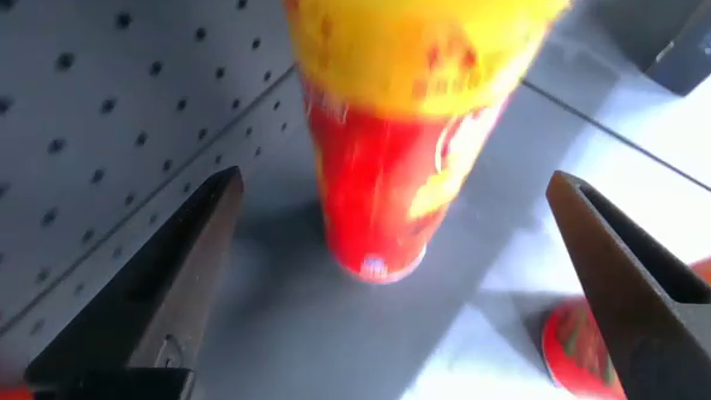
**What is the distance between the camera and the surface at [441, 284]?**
23.9 cm

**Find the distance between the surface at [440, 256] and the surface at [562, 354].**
8.4 cm

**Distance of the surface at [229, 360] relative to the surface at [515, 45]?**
21.2 cm

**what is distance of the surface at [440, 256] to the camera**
24.6 cm

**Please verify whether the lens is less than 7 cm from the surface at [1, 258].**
no

